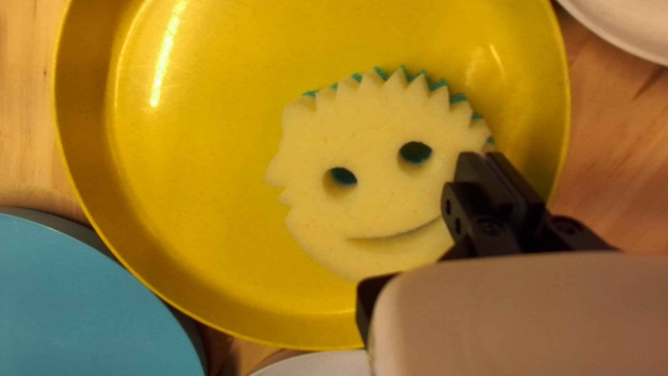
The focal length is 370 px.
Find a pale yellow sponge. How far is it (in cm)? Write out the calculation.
Location: (379, 132)
Endpoints: (333, 272), (405, 71)
Size in pixels = sqrt((405 - 333)^2 + (272 - 71)^2) = 214 px
Physical size ≈ 9.8 cm
Depth = focal length * physical size / size in pixels = 370 * 9.8 / 214 = 16.9 cm
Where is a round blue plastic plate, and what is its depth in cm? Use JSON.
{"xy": [89, 325], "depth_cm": 27.2}
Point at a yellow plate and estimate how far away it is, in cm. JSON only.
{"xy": [182, 71], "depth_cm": 19.0}
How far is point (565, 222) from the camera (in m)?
0.112
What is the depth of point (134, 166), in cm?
21.4
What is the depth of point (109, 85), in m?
0.195
